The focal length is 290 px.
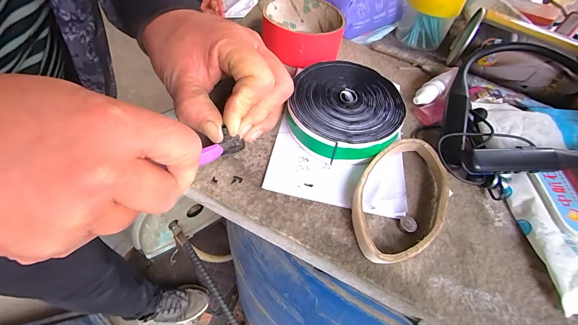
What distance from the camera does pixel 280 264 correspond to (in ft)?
0.947

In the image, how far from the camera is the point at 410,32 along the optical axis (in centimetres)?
37.9

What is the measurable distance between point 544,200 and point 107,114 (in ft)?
0.943

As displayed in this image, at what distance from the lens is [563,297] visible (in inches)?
6.87

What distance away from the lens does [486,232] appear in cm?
20.2

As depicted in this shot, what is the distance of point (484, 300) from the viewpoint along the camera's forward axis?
0.573 feet

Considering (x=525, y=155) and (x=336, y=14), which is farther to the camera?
(x=336, y=14)

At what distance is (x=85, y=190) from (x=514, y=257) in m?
0.257

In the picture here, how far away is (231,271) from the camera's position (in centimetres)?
107.0

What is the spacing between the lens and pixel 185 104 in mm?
203

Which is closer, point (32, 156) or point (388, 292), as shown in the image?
point (32, 156)

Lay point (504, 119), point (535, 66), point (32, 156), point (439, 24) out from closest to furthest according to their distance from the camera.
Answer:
1. point (32, 156)
2. point (504, 119)
3. point (535, 66)
4. point (439, 24)

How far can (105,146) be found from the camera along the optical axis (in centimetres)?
13.3

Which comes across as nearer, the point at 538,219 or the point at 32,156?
the point at 32,156

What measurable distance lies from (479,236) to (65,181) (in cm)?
24.7

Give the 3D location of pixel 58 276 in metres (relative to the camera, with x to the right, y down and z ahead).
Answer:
(-0.431, 0.214, 0.536)

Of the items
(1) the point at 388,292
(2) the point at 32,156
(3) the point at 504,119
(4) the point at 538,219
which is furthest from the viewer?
(3) the point at 504,119

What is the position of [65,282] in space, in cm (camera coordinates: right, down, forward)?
(-42.6, 23.0, 54.6)

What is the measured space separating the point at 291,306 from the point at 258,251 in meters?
0.073

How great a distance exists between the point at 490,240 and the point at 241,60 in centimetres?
21.2

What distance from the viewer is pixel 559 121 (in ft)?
0.831

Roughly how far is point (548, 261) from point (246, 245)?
10.86 inches

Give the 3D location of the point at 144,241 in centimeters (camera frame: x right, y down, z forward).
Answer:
(-46.4, 25.3, 91.6)
